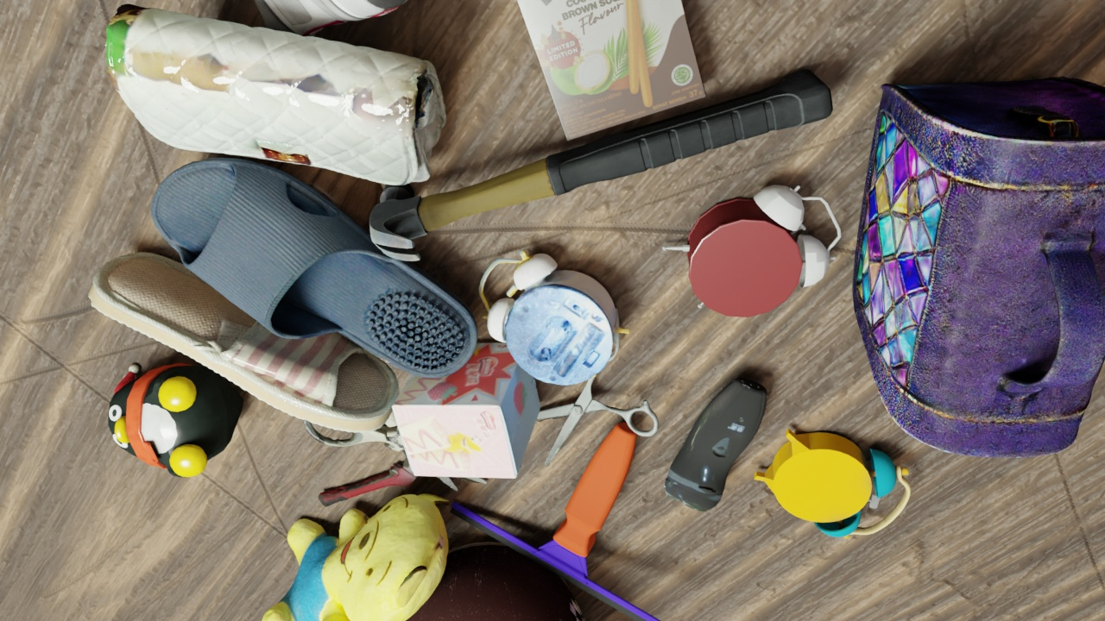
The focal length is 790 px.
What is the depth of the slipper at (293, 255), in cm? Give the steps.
Edge pixels: (178, 169), (450, 374)
Physical size across the line of sight ≈ 25.4 cm
Size in pixels = sqrt((450 - 178)^2 + (374 - 169)^2) = 341 px
Depth = focal length * physical size / size in pixels = 790 * 25.4 / 341 = 58.8 cm
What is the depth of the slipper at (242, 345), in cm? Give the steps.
Edge pixels: (93, 277), (390, 411)
Physical size across the line of sight ≈ 26.8 cm
Size in pixels = sqrt((390 - 93)^2 + (411 - 277)^2) = 326 px
Depth = focal length * physical size / size in pixels = 790 * 26.8 / 326 = 64.9 cm
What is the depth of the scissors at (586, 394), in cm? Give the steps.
Edge pixels: (545, 459), (658, 427)
Physical size across the line of sight ≈ 10.3 cm
Size in pixels = sqrt((658 - 545)^2 + (459 - 427)^2) = 117 px
Depth = focal length * physical size / size in pixels = 790 * 10.3 / 117 = 69.5 cm
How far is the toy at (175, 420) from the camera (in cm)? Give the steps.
Edge pixels: (107, 411), (242, 411)
Physical size across the line of sight ≈ 12.2 cm
Size in pixels = 242 - 107 = 135 px
Depth = focal length * physical size / size in pixels = 790 * 12.2 / 135 = 71.4 cm
